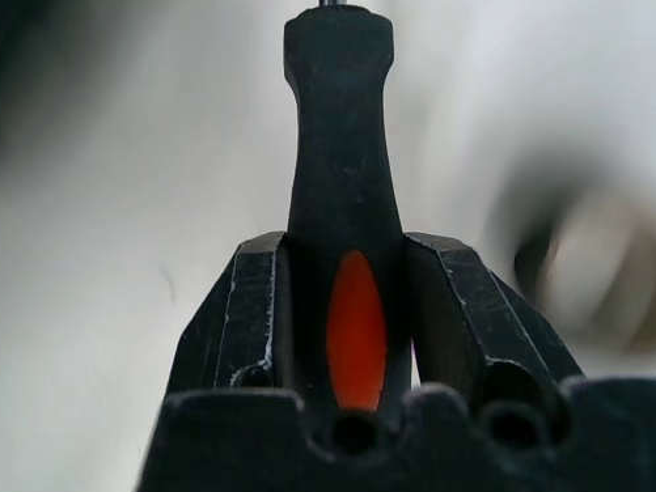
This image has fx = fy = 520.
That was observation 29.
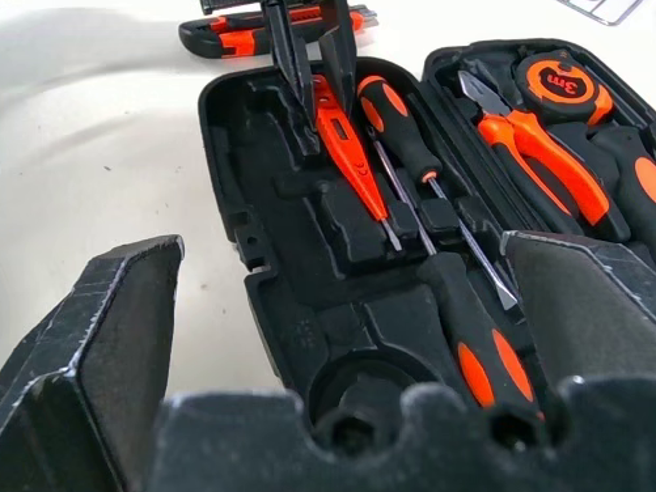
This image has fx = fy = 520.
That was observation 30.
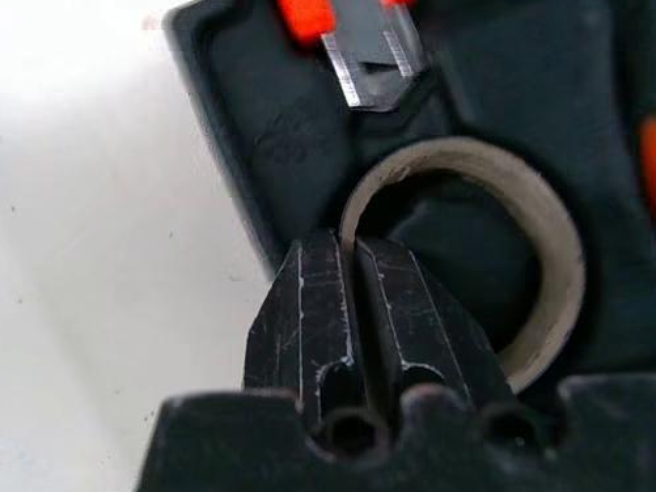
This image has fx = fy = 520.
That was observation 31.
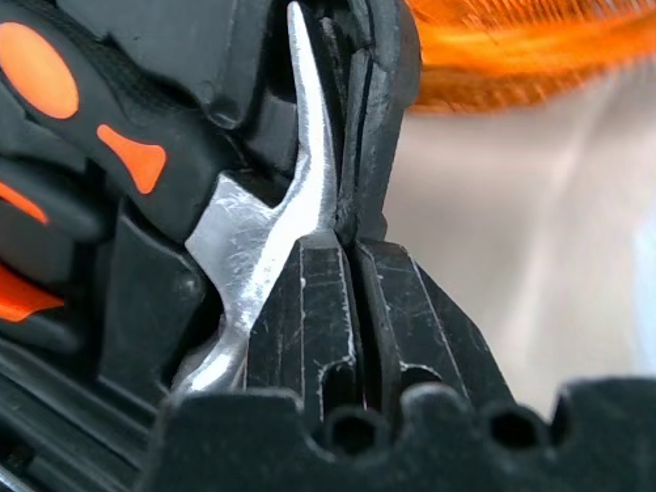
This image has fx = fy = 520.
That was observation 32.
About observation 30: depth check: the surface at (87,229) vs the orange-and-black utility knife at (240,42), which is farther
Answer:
The orange-and-black utility knife at (240,42).
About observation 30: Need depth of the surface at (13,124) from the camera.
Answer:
~282 mm.
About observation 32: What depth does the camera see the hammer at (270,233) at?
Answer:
~117 mm.
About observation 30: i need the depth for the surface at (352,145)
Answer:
~279 mm.
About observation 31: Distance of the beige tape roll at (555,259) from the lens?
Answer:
~105 mm.
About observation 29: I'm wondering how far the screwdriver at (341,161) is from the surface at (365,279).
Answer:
~22 mm.
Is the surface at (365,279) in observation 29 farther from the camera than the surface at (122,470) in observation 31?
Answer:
No.
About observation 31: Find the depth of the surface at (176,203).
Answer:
~126 mm.
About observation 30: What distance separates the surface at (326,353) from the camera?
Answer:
~216 mm.
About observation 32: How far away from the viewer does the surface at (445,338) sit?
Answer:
~71 mm.
